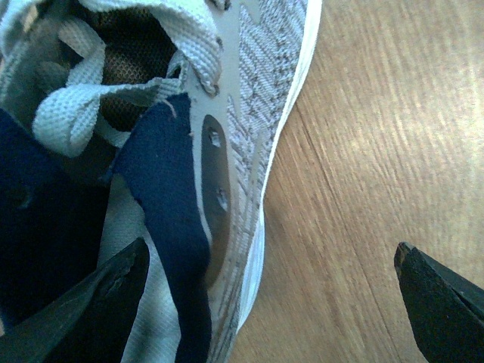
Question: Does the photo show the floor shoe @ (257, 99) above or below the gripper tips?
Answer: above

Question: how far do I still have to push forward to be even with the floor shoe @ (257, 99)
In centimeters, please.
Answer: 4

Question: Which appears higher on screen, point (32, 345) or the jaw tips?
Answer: the jaw tips

